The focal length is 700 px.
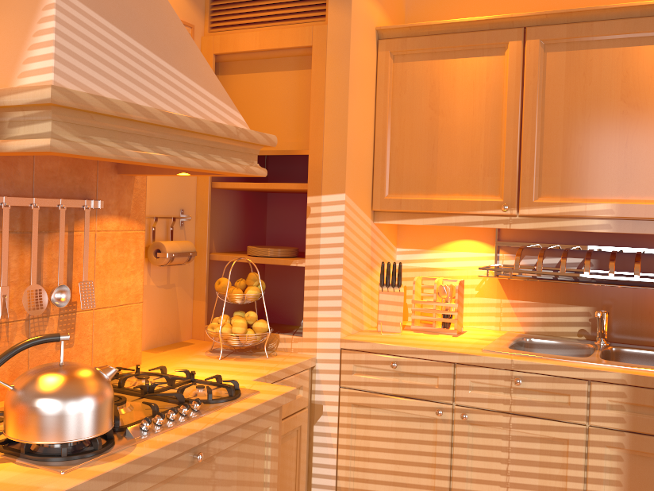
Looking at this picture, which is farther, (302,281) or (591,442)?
(302,281)

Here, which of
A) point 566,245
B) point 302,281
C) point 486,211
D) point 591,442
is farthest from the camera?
point 302,281

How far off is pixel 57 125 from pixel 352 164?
1.46 metres

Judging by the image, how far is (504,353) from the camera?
2524 millimetres

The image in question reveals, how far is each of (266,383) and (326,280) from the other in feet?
1.89

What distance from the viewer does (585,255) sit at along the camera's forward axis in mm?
2901

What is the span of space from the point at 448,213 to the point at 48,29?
5.69 ft

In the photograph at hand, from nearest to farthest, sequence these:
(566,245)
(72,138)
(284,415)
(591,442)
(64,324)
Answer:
1. (72,138)
2. (64,324)
3. (591,442)
4. (284,415)
5. (566,245)

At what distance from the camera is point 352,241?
2.79m

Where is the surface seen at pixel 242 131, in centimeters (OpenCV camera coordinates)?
(-24, -33, 202)

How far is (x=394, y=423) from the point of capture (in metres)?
2.65

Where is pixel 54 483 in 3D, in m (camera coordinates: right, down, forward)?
(-0.55, 0.48, 1.42)

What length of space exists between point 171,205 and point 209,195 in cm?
19

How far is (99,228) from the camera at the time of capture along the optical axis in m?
2.29

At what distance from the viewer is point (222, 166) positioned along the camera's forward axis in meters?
1.97

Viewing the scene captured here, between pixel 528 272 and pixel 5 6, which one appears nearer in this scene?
pixel 5 6

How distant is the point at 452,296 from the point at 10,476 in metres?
1.91

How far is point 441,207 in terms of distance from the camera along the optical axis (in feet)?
9.23

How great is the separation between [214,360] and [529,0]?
1971 mm

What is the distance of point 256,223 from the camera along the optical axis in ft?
11.4

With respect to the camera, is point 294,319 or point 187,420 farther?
point 294,319

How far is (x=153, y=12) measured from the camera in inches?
77.5

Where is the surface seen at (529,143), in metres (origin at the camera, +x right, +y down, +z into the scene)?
(0.77, -0.39, 2.66)
